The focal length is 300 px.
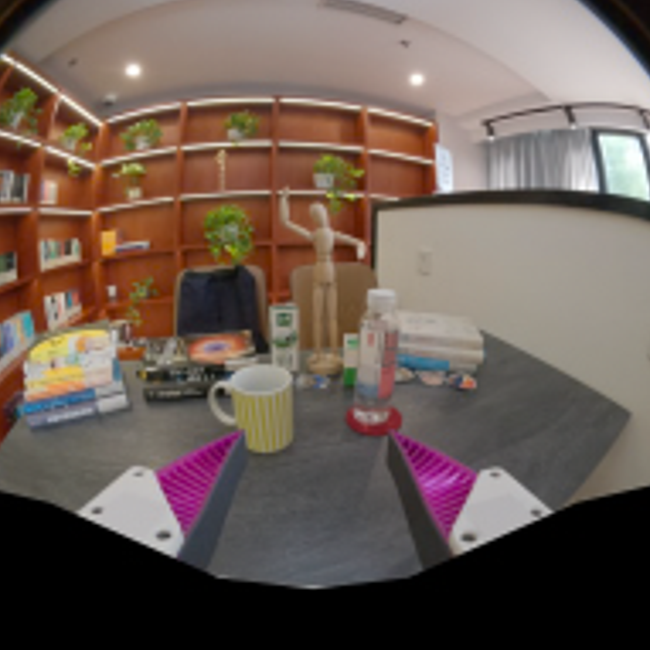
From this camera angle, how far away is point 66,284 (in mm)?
1804

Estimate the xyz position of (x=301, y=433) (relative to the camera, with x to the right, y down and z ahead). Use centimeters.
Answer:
(-3.3, 15.6, 40.6)

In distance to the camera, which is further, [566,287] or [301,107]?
[301,107]

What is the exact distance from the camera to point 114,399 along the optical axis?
406 millimetres

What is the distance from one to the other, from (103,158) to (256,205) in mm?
1609

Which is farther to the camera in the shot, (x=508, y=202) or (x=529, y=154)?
(x=529, y=154)

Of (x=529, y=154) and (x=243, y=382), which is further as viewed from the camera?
(x=529, y=154)

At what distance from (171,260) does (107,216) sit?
83.6 centimetres

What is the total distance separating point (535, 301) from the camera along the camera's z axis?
622 mm

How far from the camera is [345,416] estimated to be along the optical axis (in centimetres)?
44.8

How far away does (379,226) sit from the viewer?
4.747ft

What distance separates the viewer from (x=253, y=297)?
1.092m

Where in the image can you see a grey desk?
[444,450]

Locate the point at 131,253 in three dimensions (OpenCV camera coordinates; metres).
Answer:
(-1.690, -0.618, 2.141)

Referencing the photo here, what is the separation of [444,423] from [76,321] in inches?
105.31

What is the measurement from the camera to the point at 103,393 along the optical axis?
407 mm

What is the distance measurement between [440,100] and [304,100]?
4.240 feet

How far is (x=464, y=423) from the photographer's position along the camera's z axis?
0.413 m
